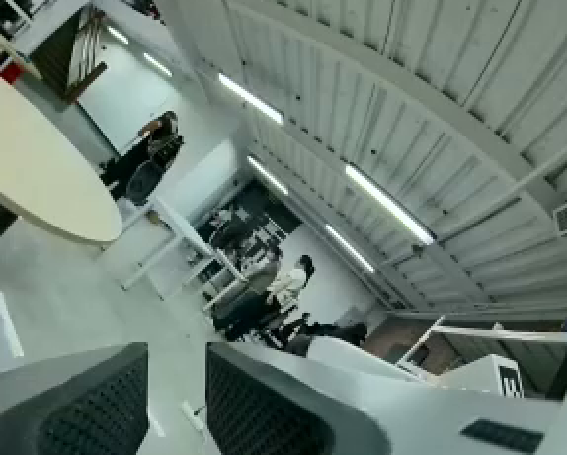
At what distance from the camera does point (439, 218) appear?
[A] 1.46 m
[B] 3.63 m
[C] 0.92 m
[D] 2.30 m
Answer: B
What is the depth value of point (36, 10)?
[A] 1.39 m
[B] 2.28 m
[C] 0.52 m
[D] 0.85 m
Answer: B
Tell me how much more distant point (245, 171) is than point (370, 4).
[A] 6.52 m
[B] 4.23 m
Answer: B
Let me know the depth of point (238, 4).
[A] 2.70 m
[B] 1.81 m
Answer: A
